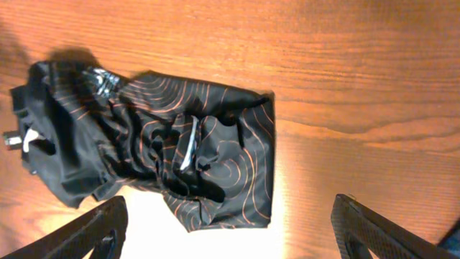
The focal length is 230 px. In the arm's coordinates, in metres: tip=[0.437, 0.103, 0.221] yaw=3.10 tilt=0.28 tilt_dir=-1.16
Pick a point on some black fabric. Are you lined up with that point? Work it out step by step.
Black fabric: at (116, 128)
Spot straight below the gripper: (249, 127)
Gap right in the picture: about -0.182 m
Gap up in the picture: about -0.007 m
Picture right, in the arm's axes = (cos(yaw), sin(yaw)) = (cos(3.10), sin(3.10)) = (-0.999, 0.042)
Picture up, in the arm's axes = (-sin(yaw), cos(yaw)) = (-0.042, -0.999)
Move = gap right * picture right + gap up * picture up = -0.182 * (-0.999, 0.042) + (-0.007) * (-0.042, -0.999) = (0.182, -0.001) m
New position = tip + move = (0.437, 0.103) + (0.182, -0.001) = (0.619, 0.102) m
Length of the move = sqrt(0.182^2 + (-0.001)^2) = 0.182 m
Lined up (within 0.02 m)? 0.182 >= 0.02, so no
